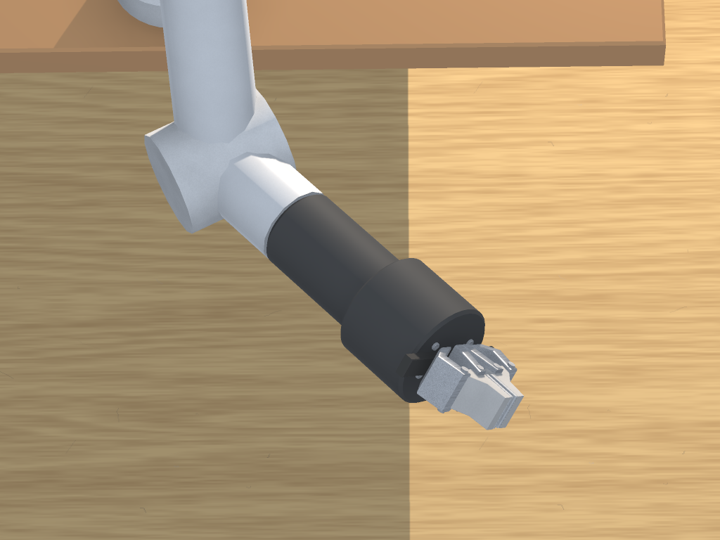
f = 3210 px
> Say the depth of pixel (364, 356).
~185 centimeters.
> I'd like the distance from the camera to pixel (218, 116).
~191 centimeters.
> Am I right that pixel (555, 182) is closer to the camera than pixel (455, 30), or not?
No.
> Could you estimate how far pixel (447, 57) is from the camera?
~214 centimeters.
> What's the camera depth reading for pixel (150, 147)?
~194 centimeters.
> Looking at this photo, what's the depth of pixel (707, 24)?
~294 centimeters.
